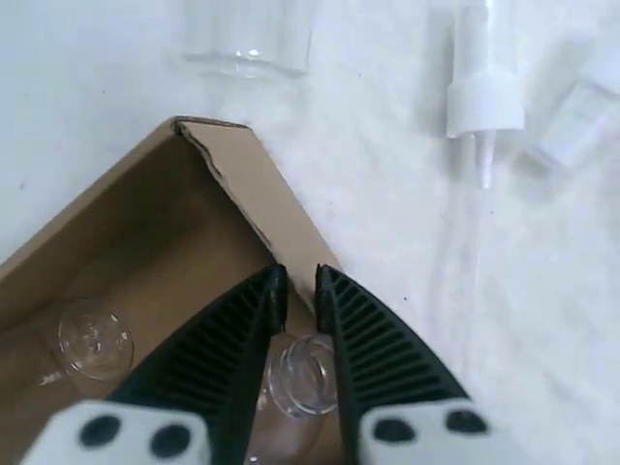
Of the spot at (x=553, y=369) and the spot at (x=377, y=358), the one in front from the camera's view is the spot at (x=377, y=358).
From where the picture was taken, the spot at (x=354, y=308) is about 116 millimetres away.
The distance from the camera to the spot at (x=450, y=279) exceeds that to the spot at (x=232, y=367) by 73 millimetres.
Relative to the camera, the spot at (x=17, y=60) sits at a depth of 202 millimetres.
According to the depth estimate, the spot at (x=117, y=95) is 192 millimetres from the camera.
